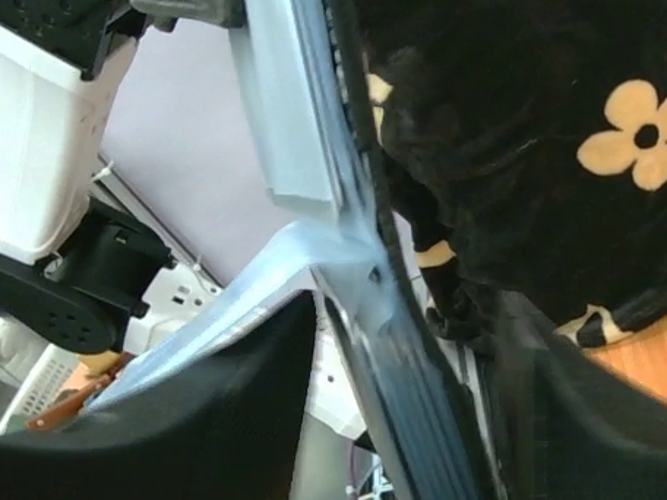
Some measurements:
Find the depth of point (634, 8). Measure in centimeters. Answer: Maybe 42.4 centimeters.
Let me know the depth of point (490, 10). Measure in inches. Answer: It's 16.5 inches away.
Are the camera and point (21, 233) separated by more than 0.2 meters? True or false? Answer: True
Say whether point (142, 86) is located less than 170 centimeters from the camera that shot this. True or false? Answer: True
